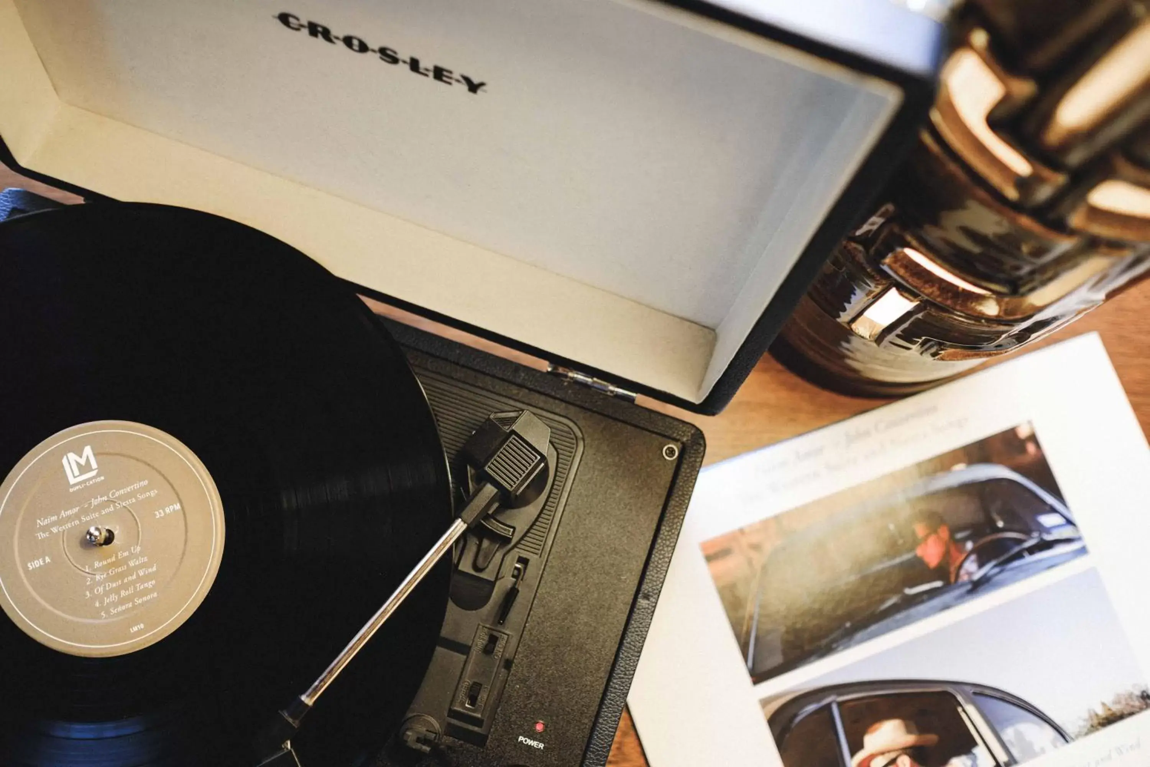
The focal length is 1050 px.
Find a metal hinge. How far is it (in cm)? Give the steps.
Position in the image: (591, 382)
Edges: (547, 367), (635, 397)
Apparent size = √((635 - 547)² + (397 - 367)²) = 93 px
Real size ≈ 4.1 cm
Distance from the camera = focal length · real size / apparent size = 1050 · 4.1 / 93 = 46.3 cm
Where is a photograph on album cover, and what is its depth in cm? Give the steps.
Position in the image: (891, 551)
Edges: (726, 613), (1057, 489)
Apparent size = √((1057 - 726)² + (613 - 489)²) = 353 px
Real size ≈ 17.4 cm
Distance from the camera = focal length · real size / apparent size = 1050 · 17.4 / 353 = 51.8 cm
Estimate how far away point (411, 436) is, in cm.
42.2
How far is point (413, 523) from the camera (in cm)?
42.2
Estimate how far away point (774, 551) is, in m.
0.52
